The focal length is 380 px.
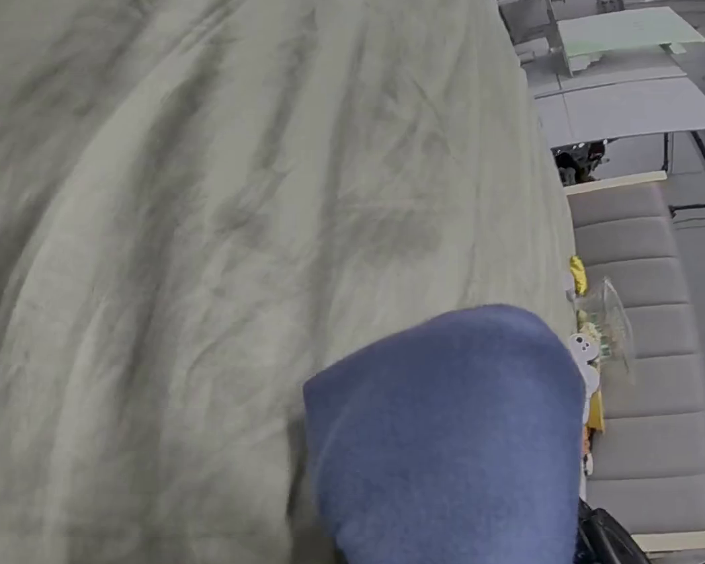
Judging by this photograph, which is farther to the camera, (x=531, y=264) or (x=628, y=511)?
(x=628, y=511)

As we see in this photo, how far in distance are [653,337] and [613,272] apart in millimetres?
242

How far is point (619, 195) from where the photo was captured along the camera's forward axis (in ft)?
3.48

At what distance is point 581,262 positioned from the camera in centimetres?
95.3

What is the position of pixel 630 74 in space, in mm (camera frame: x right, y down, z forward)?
(2316, -2111, 2621)

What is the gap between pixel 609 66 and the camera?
9.341ft

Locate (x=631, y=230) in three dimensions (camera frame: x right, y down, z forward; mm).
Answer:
(844, -204, 978)

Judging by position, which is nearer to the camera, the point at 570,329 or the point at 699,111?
the point at 570,329

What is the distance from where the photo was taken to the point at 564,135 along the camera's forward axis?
2528mm

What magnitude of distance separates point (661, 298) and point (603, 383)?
31.4 cm

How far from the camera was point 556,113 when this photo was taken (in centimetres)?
277.9

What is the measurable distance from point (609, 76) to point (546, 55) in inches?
34.03

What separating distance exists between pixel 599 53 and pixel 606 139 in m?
1.35

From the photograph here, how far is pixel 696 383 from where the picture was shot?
67.0 centimetres

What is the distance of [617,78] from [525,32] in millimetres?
1973

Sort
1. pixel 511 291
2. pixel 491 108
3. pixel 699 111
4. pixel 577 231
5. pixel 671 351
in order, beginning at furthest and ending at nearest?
pixel 699 111 > pixel 577 231 > pixel 671 351 > pixel 491 108 > pixel 511 291

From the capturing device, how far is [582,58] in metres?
2.85

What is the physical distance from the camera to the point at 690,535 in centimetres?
49.7

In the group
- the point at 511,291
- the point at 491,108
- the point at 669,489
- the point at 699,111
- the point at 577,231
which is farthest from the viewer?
the point at 699,111

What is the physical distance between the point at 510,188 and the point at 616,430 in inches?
30.25

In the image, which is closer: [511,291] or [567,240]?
[511,291]

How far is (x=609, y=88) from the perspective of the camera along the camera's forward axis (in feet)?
8.67

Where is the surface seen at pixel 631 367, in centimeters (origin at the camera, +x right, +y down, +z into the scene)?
(71.1, 19.7, 78.3)
